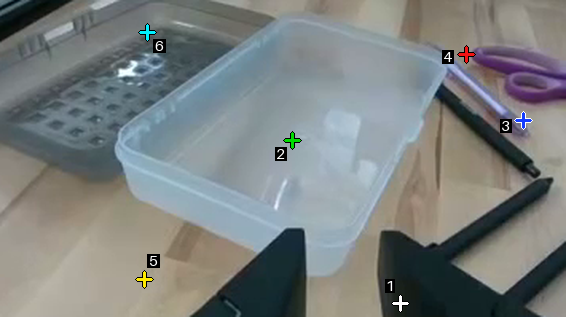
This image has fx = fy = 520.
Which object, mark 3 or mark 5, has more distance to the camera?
mark 3
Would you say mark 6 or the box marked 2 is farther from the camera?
mark 6
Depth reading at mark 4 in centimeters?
46.2 cm
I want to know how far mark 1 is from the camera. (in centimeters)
8.9 cm
